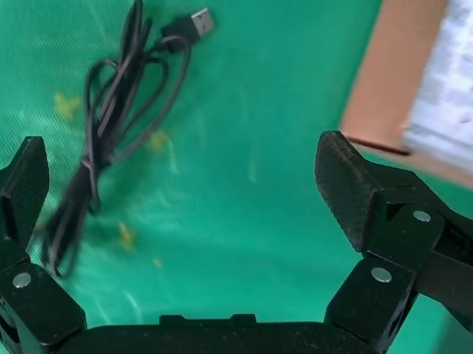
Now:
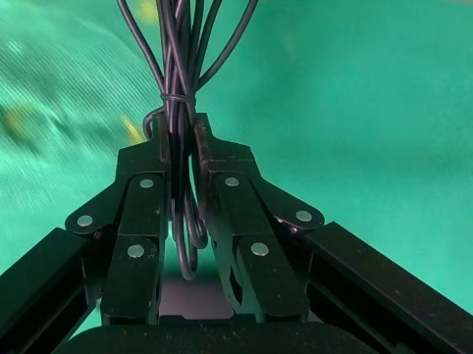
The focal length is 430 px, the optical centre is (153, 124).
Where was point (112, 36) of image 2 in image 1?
[124, 156]
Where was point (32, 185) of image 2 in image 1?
hidden
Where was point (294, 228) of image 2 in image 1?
on the gripper
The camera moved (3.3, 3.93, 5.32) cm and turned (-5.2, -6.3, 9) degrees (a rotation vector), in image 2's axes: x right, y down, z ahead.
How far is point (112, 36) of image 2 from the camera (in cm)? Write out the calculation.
Same point in image 1: (124, 156)
Lens distortion: small
Without the rotation = (124, 156) rotated by (5.2, 6.3, -9) degrees = (173, 117)
Disparity in y = 117 - 36 = 81 px
Pixels from centre = 117 - 124 = -7 px
Depth = (focal length · move down - pixels from centre · move ahead) / disparity = (430 · 3.93 - (-7) · 5.32) / 81 = (1689.9 - (-37.24)) / 81 = 1727.14 / 81 = 21.3 cm
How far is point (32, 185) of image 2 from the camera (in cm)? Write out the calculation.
Same point in image 1: hidden, so can't triangulate
Estimated depth ≈ 21.6 cm
